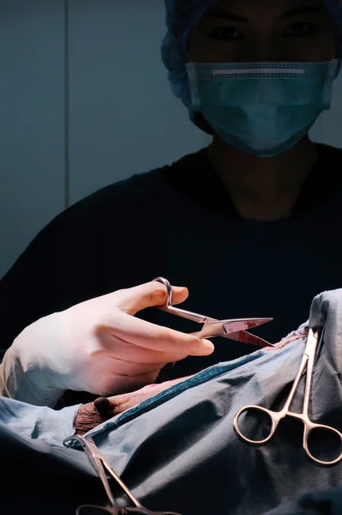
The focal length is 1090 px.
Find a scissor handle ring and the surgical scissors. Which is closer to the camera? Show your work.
Scissor handle ring: pixel (259, 410), depth ~ 73.1 cm
Surgical scissors: pixel (216, 324), depth ~ 99.7 cm
Depths: 73.1 < 99.7
Answer: scissor handle ring
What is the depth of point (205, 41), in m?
1.407
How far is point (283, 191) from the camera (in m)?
1.446
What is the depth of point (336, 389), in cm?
72.1
